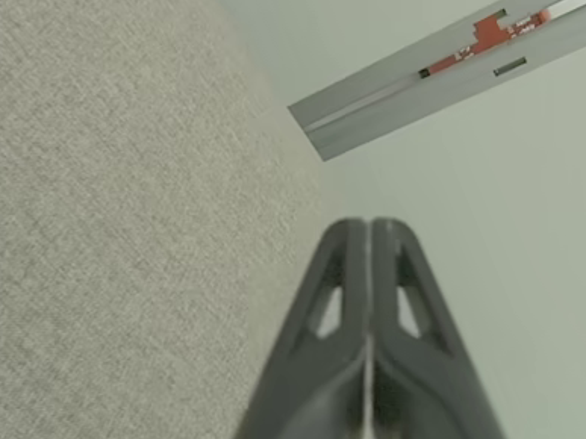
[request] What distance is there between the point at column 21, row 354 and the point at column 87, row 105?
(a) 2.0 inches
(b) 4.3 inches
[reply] (b)
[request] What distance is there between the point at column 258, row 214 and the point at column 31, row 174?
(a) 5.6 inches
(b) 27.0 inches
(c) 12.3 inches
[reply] (a)
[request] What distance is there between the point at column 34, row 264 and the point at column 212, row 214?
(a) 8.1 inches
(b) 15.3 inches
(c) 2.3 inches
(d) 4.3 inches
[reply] (d)
